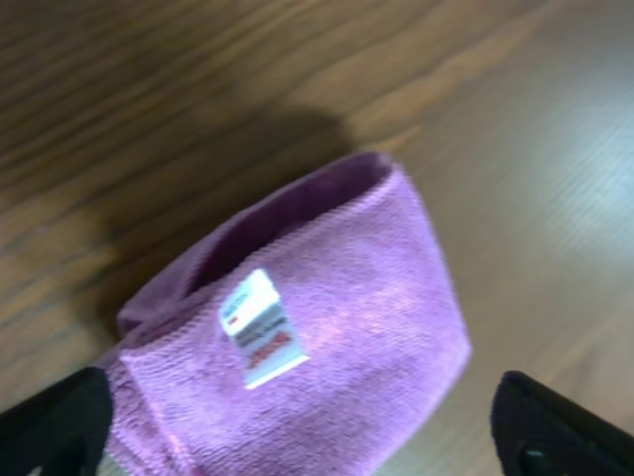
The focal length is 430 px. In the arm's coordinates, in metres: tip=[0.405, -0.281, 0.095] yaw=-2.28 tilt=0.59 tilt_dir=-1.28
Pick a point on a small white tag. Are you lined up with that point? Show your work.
Small white tag: pixel (255, 321)
Spot straight below the gripper: (250, 350)
Offset right in the image ≈ 0.003 m
Offset up in the image ≈ 0.008 m
Image right, in the arm's axes = (cos(yaw), sin(yaw)) = (cos(-2.28), sin(-2.28)) = (-0.651, -0.759)
Image up, in the arm's axes = (-sin(yaw), cos(yaw)) = (0.759, -0.651)
Move = offset right × image right + offset up × image up = 0.003 × (-0.651, -0.759) + 0.008 × (0.759, -0.651) = (0.004, -0.007) m
Goal = tip + move = (0.405, -0.281) + (0.004, -0.007) = (0.409, -0.288) m
Length of the move = √(0.004² + (-0.007)²) = 0.008 m
Lined up (within 0.02 m)? 0.008 < 0.02, so yes
